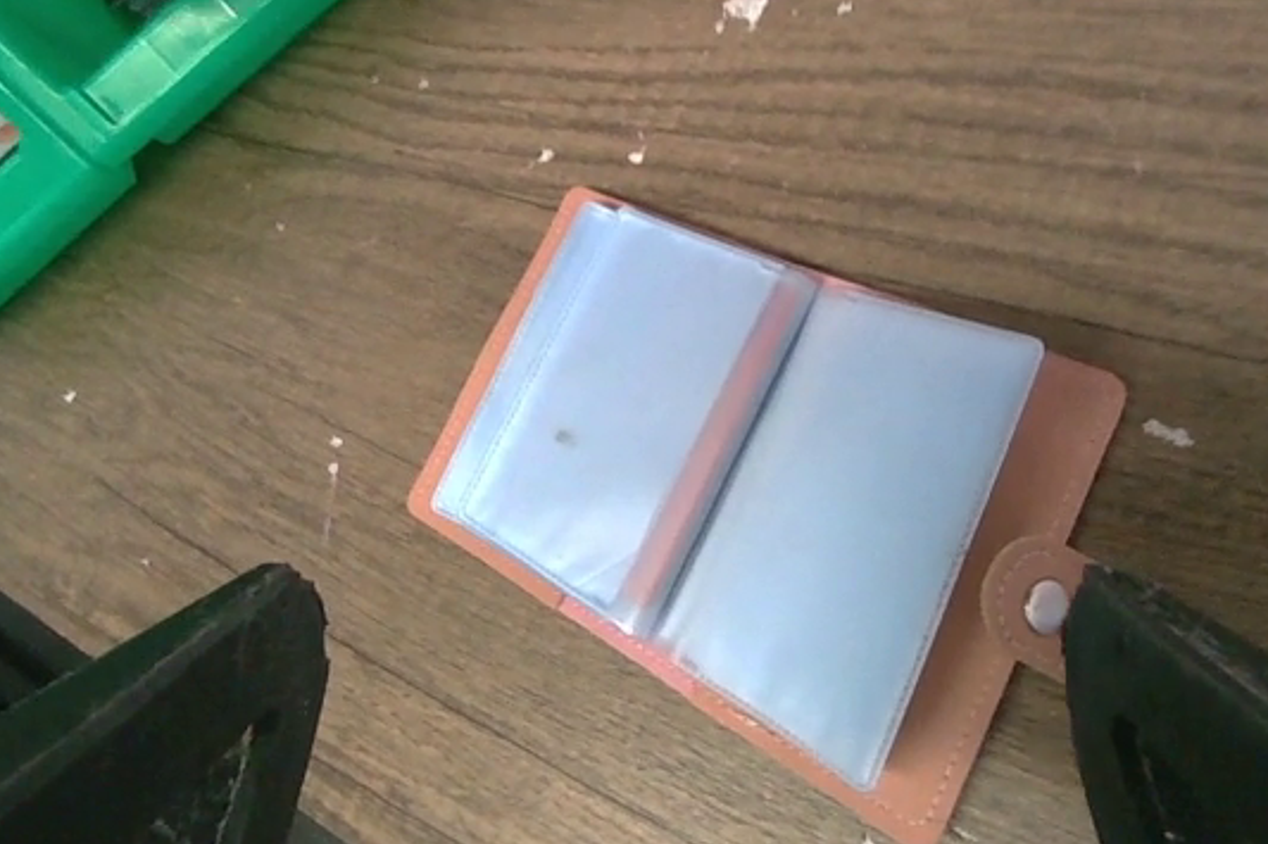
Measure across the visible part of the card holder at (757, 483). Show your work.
Actual size ~ 10.2 cm
Opposite edges: (677, 689), (875, 293)
Apparent size = sqrt((875 - 677)**2 + (689 - 293)**2) = 443 px
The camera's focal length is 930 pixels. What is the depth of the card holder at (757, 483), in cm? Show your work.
Depth = focal length * actual size / apparent size = 930 * 10.2 / 443 = 21.4 cm
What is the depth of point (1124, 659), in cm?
7.1
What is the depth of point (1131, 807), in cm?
7.9
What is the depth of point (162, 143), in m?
0.383
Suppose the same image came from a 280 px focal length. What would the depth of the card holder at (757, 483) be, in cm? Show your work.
Depth = focal length * actual size / apparent size = 280 * 10.2 / 443 = 6.4 cm
